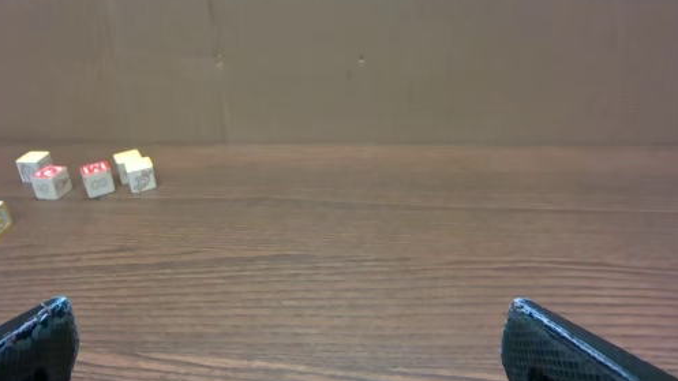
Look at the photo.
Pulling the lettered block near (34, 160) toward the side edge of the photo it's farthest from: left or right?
right
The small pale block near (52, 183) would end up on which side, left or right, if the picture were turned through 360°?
left
